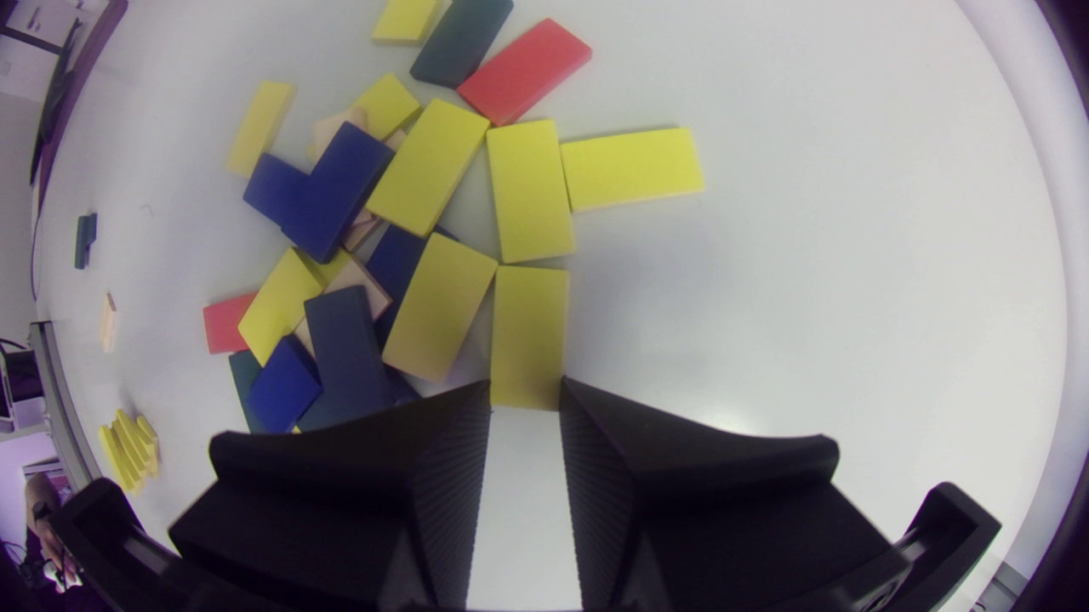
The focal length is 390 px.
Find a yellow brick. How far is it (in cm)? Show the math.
Position in the image: (455, 270)
Opposite edges: (405, 295), (470, 324)
Span in the image = √((470 - 405)² + (324 - 295)²) = 71 px
True span ≈ 2.1 cm
Depth = focal length × true span / span in the image = 390 × 2.1 / 71 = 11.5 cm
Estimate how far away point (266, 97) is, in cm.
12.0
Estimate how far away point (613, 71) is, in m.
0.11
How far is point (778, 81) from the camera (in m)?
0.11
